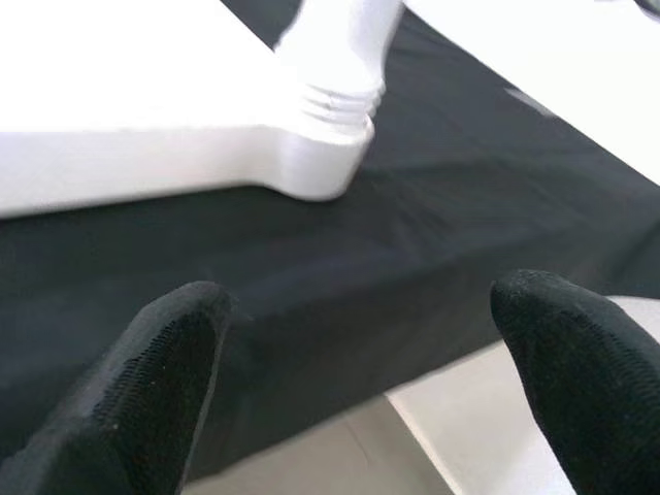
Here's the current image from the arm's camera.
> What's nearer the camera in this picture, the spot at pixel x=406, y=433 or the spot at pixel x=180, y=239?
spot at pixel x=180, y=239
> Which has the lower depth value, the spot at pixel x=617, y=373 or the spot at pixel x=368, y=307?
spot at pixel x=617, y=373
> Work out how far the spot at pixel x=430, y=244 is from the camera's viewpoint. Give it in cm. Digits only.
25.1
